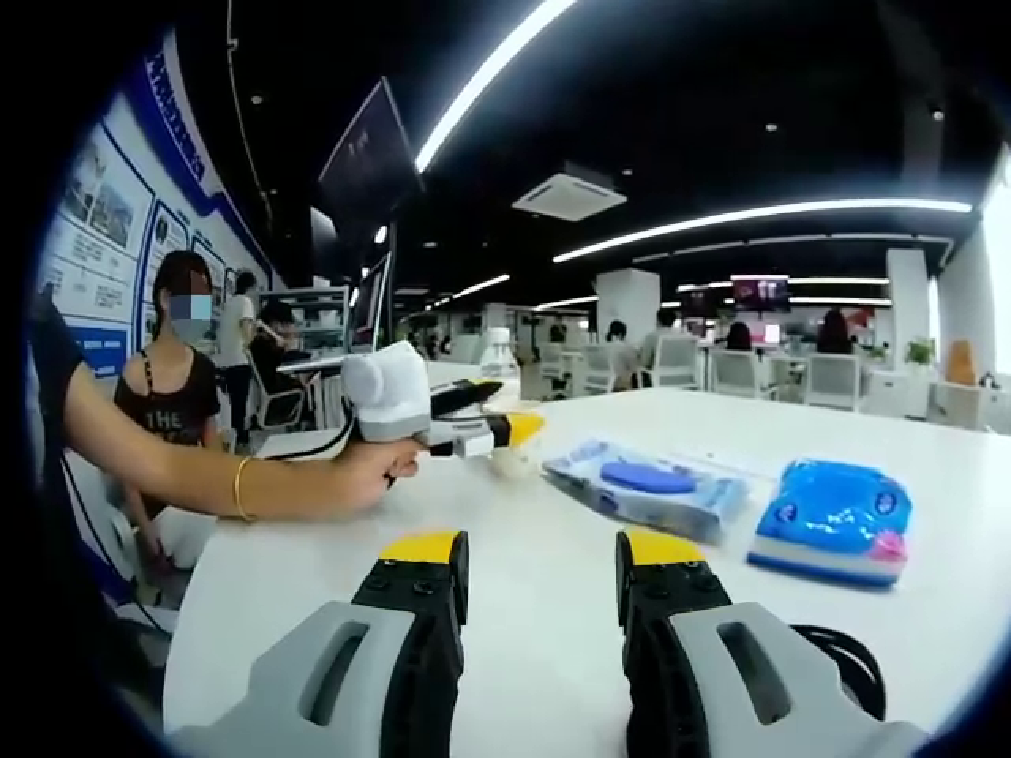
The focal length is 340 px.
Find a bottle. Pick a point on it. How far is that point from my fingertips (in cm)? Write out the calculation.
Where the fingertips would meet: at (561, 523), depth: about 12.8 cm
Bottle: at (499, 367), depth: about 45.1 cm
Forward = object depth - fingertip depth = 45.1 - 12.8 = 32.3 cm
Right of the fingertips: about -5.7 cm
Down from the fingertips: about -8.0 cm
Total distance = sqrt(forward^2 + right^2 + down^2) = sqrt(32.3^2 + (-5.7)^2 + (-8.0)^2) = 33.8 cm
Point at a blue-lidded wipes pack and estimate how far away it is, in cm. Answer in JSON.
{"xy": [689, 501], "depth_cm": 26.7}
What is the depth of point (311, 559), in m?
0.203
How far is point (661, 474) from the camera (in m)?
0.339
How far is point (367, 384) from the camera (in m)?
0.246
